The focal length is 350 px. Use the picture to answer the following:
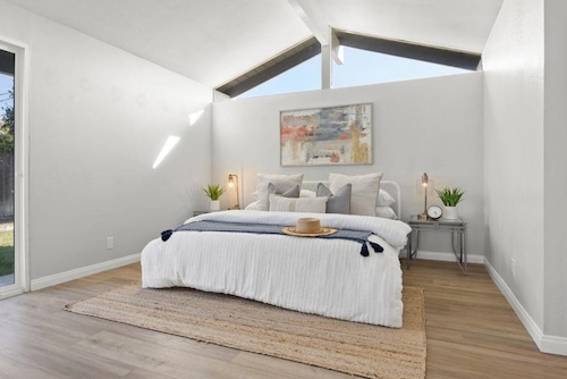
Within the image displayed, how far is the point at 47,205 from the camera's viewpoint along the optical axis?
3.25 metres

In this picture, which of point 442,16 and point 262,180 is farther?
point 262,180

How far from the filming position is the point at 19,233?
310cm

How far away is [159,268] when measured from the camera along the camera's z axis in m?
3.05

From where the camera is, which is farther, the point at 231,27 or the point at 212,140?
the point at 212,140

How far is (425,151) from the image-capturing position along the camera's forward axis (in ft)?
14.3

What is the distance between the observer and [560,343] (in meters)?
2.00

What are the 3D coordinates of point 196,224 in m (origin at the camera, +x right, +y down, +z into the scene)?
(-0.84, 0.33, 3.31)

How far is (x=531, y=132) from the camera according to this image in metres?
2.25

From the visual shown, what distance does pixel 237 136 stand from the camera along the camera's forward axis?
17.7 ft

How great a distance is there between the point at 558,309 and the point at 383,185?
2600 millimetres

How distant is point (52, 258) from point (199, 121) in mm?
2755

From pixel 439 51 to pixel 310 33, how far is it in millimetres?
1785

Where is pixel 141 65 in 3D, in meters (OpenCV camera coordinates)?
(-1.79, -1.56, 4.26)

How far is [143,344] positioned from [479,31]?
4.29 meters

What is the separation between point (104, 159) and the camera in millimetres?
3809

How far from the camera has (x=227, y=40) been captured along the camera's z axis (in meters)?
4.51

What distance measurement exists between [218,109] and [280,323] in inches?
156

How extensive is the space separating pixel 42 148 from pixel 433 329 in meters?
3.62

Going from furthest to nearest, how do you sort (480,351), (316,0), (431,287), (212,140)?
(212,140) → (316,0) → (431,287) → (480,351)

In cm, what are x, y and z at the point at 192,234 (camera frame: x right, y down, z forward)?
(-80, 39, 301)

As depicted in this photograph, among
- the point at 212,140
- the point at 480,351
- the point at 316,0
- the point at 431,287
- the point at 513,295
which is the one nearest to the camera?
the point at 480,351
